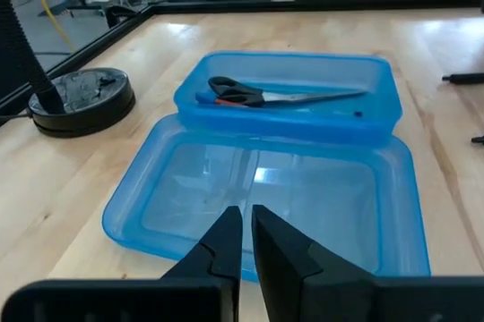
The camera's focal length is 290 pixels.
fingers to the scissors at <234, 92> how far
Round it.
~26 cm.

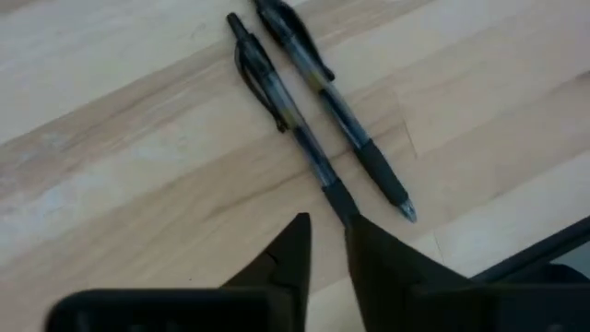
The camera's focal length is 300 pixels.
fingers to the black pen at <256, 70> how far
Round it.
~8 cm.

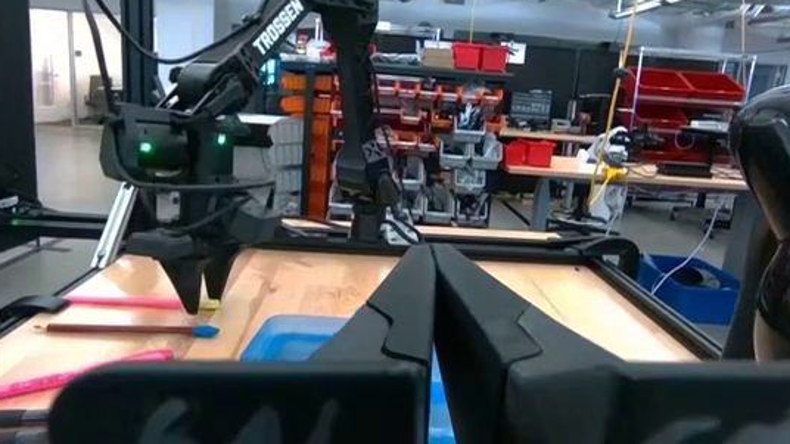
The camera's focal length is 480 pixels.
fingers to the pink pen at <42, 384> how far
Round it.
~43 cm.

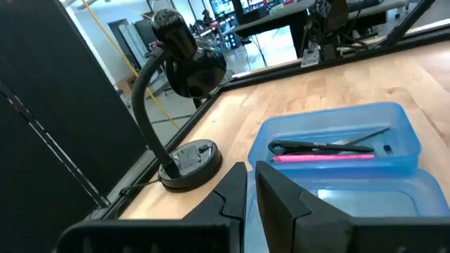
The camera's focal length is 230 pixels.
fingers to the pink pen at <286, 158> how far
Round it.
~25 cm.

